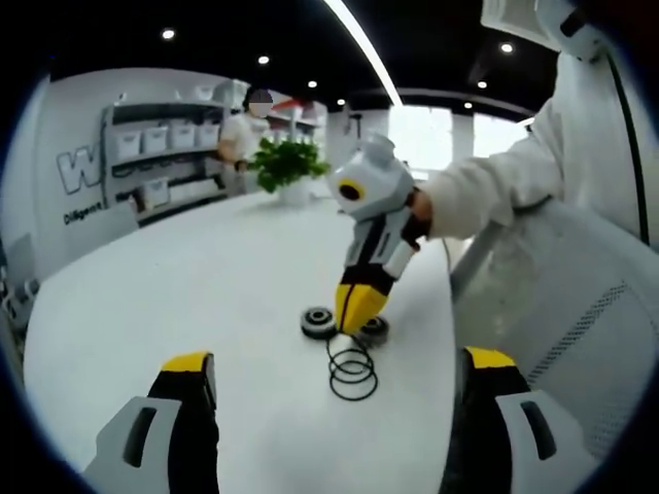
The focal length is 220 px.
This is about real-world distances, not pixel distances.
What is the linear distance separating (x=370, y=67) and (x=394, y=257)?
4.583 metres

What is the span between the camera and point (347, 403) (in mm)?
155

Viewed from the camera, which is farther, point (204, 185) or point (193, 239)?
point (204, 185)

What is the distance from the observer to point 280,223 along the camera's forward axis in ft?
2.182

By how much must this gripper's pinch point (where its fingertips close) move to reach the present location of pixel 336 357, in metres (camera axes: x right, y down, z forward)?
(-0.002, 0.048, 0.090)

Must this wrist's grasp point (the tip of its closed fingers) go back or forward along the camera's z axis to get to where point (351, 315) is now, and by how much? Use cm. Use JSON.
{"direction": "forward", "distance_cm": 7.1}

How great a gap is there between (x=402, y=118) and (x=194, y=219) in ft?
17.266

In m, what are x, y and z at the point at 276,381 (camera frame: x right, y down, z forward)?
(-0.055, 0.121, 0.175)

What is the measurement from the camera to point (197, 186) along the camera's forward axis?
7.037 feet

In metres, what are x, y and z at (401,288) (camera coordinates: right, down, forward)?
(0.102, 0.055, 0.322)

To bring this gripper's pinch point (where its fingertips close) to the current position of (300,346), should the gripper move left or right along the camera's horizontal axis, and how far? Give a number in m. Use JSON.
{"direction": "left", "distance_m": 0.041}

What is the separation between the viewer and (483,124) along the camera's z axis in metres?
3.650

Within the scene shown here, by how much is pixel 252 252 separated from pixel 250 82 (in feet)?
12.237

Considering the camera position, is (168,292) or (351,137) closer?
(168,292)

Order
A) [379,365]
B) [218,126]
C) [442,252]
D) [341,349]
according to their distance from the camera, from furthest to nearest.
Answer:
[218,126] → [442,252] → [341,349] → [379,365]

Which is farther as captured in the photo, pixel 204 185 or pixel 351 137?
pixel 351 137

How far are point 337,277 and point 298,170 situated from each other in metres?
0.620

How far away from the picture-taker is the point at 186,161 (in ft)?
6.936

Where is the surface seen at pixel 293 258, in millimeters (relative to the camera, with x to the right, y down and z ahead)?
(-80, 12, 425)

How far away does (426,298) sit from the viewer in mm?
295

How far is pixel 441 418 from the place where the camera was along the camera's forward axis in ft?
0.424

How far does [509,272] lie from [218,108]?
2.897 meters

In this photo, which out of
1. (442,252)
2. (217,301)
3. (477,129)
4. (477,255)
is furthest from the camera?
(477,129)

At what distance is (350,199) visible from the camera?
222mm

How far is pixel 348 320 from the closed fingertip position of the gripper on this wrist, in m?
0.073

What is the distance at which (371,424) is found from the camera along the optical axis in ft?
0.440

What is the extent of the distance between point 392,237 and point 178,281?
14.93 inches
